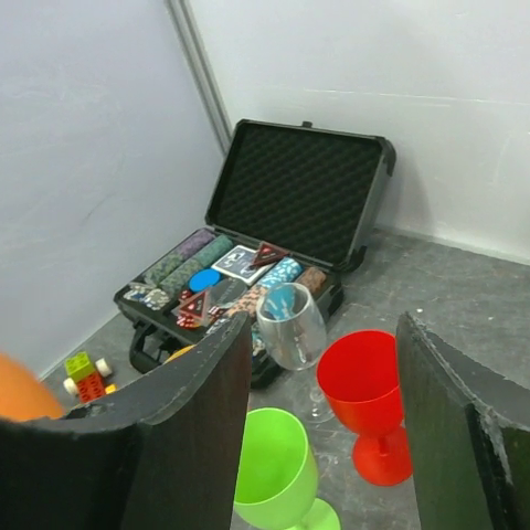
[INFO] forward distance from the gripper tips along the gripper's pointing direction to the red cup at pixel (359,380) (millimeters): 136
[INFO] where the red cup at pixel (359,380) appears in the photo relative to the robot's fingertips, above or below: below
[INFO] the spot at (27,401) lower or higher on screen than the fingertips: lower
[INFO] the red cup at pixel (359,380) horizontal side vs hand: right
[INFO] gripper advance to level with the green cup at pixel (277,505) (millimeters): 6
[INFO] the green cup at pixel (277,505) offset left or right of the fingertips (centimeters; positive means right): -4
